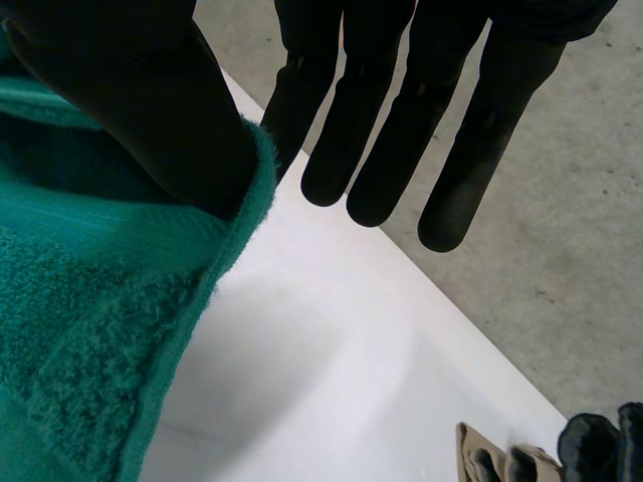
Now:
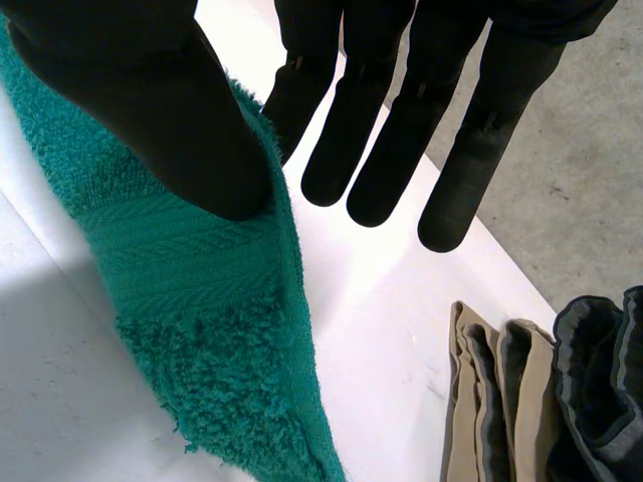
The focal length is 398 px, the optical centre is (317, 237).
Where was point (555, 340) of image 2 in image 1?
[560, 465]
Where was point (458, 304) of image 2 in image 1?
[462, 426]
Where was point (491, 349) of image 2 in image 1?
[499, 476]
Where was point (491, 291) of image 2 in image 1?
[494, 402]
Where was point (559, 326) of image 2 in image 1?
[562, 448]
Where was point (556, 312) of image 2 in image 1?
[562, 419]
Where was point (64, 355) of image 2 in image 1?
out of view
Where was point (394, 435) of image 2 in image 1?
out of view
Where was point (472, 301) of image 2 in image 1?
[476, 422]
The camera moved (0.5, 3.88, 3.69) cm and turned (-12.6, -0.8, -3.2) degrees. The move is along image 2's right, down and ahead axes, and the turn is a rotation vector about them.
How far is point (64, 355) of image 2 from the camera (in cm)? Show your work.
Match in image 1: out of view, so can't triangulate
Depth: about 14.3 cm
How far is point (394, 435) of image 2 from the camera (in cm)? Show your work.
Match in image 1: out of view, so can't triangulate
Depth: about 23.1 cm
